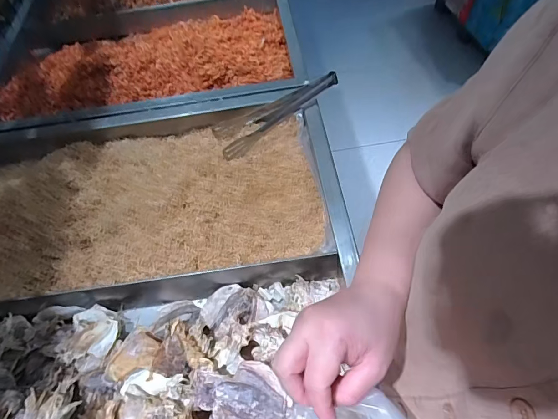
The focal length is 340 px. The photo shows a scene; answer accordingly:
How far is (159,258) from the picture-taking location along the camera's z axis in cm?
59.4

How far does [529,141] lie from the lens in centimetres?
20.5

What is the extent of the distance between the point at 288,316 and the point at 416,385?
226 mm

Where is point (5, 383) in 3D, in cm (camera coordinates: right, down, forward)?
(-39.2, 24.9, 49.2)

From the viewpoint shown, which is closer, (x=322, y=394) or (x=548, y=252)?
(x=548, y=252)

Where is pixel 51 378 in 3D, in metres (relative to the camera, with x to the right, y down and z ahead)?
(-0.331, 0.245, 0.499)

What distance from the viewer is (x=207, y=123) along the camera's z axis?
2.468 feet

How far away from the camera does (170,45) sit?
87.8cm

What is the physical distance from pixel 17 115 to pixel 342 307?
0.935 meters

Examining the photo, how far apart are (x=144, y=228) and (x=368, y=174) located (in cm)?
138.5

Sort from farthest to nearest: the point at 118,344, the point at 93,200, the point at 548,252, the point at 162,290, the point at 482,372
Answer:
the point at 93,200 > the point at 162,290 > the point at 118,344 > the point at 482,372 > the point at 548,252

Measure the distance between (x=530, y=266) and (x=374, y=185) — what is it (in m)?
1.624

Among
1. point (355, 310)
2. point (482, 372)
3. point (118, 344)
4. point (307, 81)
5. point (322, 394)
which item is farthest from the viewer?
point (307, 81)

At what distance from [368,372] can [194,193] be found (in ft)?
1.537

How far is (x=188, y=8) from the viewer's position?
40.28 inches

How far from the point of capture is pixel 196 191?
649mm

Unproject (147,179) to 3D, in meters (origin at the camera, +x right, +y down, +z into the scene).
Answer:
(-0.257, -0.059, 0.674)

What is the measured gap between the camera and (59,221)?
0.639 metres

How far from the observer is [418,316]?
290 mm

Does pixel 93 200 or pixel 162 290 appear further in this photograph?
pixel 93 200

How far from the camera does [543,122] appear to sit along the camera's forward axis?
0.201 meters

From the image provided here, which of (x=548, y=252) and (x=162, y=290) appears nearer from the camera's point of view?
(x=548, y=252)

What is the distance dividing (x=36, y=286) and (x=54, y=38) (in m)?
0.844
